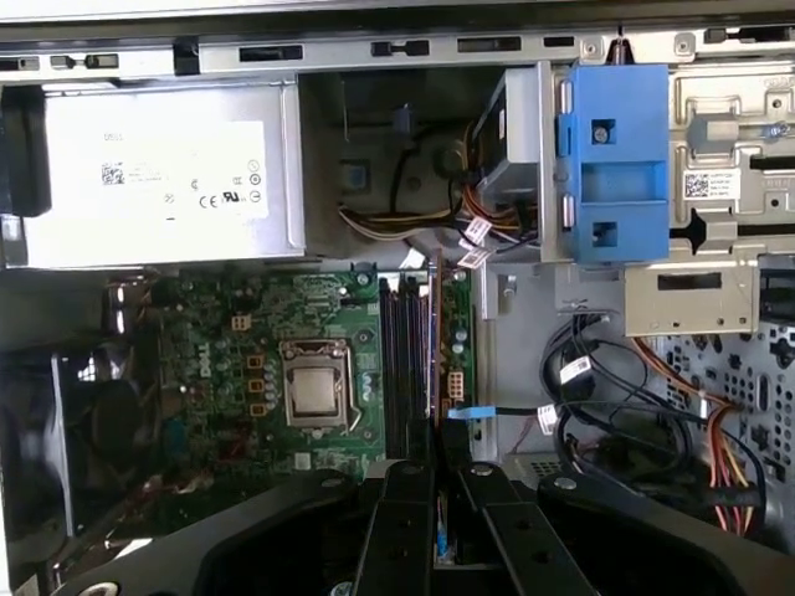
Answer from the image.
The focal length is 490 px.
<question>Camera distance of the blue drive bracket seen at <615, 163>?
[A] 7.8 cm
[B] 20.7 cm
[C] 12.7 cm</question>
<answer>[B]</answer>
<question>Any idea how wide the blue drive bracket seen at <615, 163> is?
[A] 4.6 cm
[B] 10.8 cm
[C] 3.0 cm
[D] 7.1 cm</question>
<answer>[A]</answer>
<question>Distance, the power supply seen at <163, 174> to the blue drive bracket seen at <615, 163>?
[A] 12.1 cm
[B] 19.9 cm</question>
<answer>[B]</answer>
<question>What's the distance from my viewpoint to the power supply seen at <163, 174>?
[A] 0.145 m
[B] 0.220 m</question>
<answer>[B]</answer>
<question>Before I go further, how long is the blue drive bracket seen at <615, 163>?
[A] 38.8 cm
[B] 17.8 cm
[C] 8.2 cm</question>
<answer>[C]</answer>
